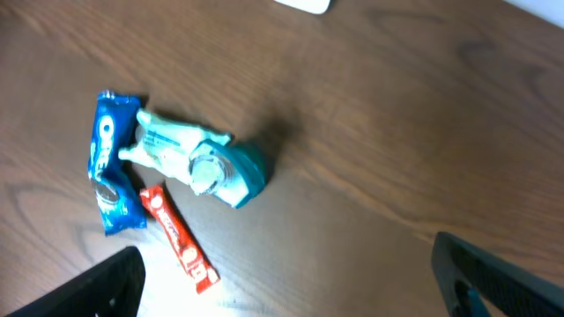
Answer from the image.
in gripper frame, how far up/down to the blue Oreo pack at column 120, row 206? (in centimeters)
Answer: Down: 13.9 cm.
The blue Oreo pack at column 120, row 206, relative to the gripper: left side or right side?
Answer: Left.
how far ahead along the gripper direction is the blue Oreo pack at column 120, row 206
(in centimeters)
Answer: ~23.4 cm.
